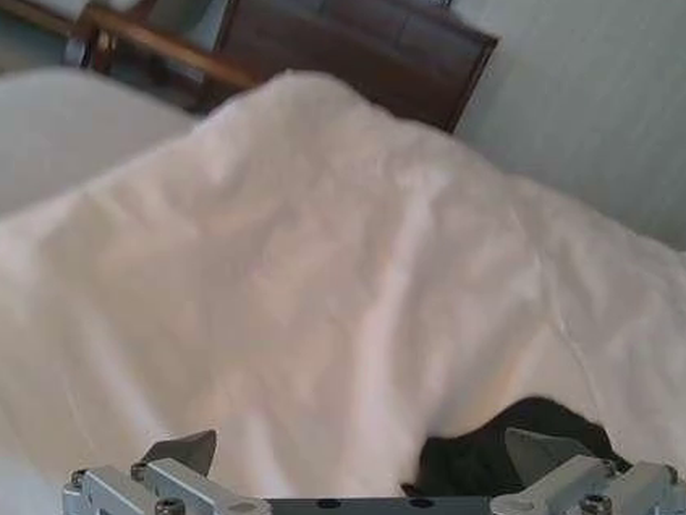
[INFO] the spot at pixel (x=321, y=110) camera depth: 1.184 m
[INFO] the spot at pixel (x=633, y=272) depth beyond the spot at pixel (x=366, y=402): 0.628 m
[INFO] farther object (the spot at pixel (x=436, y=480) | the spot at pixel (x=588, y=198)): the spot at pixel (x=588, y=198)
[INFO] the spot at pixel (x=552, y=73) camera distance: 3.250 m
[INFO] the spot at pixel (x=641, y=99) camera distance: 3.257 m
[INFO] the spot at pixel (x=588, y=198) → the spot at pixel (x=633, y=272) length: 2.563 m
